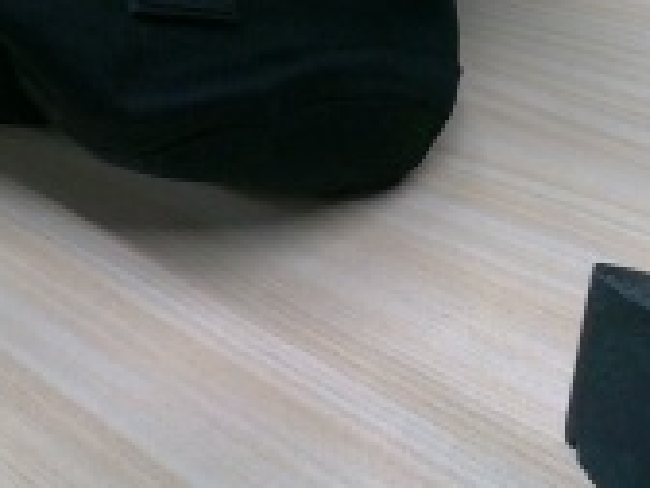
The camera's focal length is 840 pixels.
> So how far away from us is the spot at pixel <137, 269> in this picture in inches?
7.5in
> Compute the depth of the spot at pixel <137, 36> in camera coordinates. (Unit: inches)
6.5in
> which is nearer, the spot at pixel <79, 439> or the spot at pixel <466, 191>
The spot at pixel <79, 439>
> Range to the spot at pixel <191, 25> in inches?
6.8in
> How much distance separates the camera from the spot at pixel <48, 40> in inches?
6.1in
> the depth at the spot at pixel <160, 44> in inches?
6.6in
